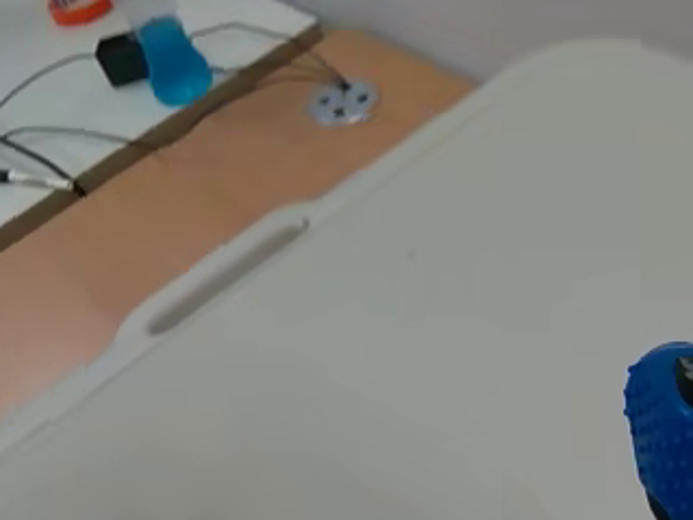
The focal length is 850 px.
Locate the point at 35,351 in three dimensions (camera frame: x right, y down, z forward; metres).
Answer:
(-0.279, 0.083, 0.768)

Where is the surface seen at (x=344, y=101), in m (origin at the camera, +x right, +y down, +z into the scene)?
(-0.002, -0.166, 0.927)

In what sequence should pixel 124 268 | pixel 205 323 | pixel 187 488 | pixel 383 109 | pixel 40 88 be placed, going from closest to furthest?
pixel 187 488, pixel 205 323, pixel 124 268, pixel 383 109, pixel 40 88

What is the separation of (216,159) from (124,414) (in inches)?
21.28

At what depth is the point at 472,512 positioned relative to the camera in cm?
32.4

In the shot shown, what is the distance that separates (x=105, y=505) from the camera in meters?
0.365

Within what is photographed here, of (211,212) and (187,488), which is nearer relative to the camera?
(187,488)

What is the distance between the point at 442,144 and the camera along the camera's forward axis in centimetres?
48.2

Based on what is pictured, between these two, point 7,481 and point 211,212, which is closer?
point 7,481

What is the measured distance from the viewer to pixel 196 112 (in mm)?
971

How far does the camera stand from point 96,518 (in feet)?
1.184

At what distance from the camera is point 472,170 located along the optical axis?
463 mm

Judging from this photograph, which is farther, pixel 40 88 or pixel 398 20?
pixel 40 88

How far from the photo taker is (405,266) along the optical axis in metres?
0.425

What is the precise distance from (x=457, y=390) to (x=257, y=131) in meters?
0.608

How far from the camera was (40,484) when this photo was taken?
0.380m

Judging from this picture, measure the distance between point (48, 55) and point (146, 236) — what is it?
16.33 inches

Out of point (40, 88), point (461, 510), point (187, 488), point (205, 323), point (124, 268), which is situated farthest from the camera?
point (40, 88)

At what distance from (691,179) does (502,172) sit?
0.095 meters

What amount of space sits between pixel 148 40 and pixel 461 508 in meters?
0.755

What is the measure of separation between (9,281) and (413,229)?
0.546 metres

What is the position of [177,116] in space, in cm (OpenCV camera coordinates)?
(-18.6, -15.6, 96.6)

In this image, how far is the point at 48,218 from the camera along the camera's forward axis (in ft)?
2.995
